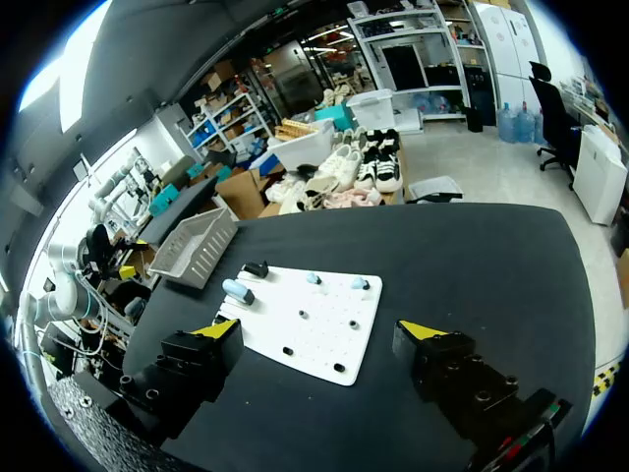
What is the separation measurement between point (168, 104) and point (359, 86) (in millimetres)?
4566

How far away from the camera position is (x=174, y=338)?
6.4 cm

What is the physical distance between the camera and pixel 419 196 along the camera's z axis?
137.9 cm

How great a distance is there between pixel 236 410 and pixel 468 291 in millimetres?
385

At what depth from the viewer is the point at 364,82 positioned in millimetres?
3409

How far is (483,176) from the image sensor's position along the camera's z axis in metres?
1.310

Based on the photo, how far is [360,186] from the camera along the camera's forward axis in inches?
33.04

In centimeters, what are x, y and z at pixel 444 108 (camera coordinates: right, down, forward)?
(168.4, -185.5, 193.9)

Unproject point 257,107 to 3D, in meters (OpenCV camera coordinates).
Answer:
(-1.028, -2.310, 2.768)

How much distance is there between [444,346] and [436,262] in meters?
0.243

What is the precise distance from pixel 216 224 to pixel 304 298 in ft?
1.139

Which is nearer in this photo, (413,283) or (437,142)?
(413,283)

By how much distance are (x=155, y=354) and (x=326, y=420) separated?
1.631 ft

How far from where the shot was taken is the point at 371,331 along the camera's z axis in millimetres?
250

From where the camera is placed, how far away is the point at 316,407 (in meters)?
0.205

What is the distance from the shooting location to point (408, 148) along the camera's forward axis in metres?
2.036

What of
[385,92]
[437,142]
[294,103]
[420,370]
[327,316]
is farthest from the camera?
[294,103]

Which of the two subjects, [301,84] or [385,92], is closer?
[385,92]

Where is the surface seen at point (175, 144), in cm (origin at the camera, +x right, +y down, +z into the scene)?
(-333.0, -238.8, 352.4)

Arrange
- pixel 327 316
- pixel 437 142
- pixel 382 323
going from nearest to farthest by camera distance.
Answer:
pixel 382 323 → pixel 327 316 → pixel 437 142

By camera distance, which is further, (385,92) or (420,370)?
(385,92)

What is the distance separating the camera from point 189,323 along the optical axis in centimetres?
40.5

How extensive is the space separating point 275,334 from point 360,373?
0.464ft
